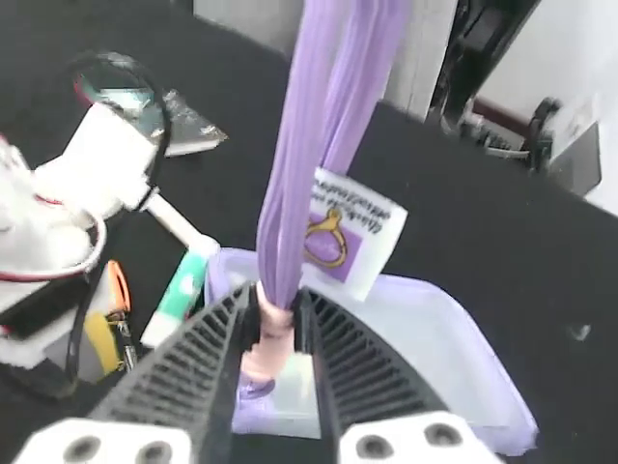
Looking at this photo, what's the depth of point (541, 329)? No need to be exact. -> Around 36 centimeters.
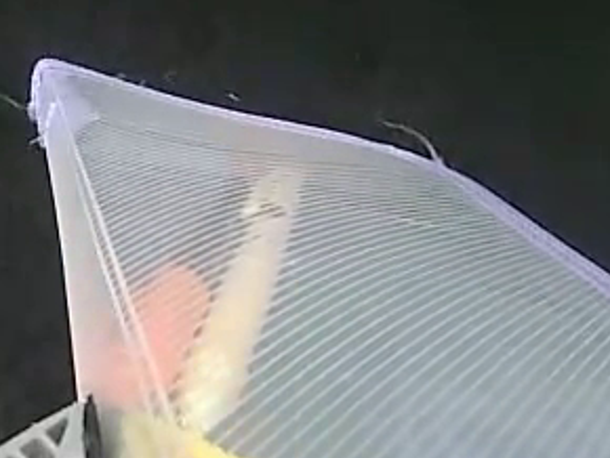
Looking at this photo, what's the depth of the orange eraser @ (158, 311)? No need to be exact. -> Around 20 centimeters.
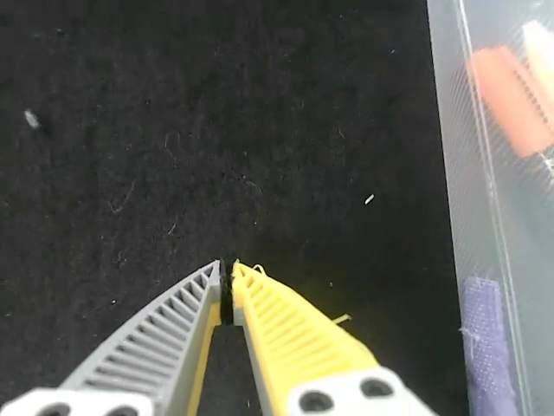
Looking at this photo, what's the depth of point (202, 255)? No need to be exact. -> Around 15 centimeters.
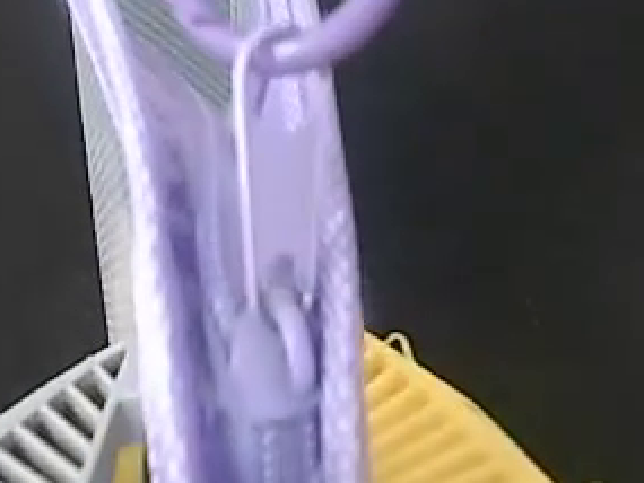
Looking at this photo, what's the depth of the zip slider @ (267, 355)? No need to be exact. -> Around 11 centimeters.
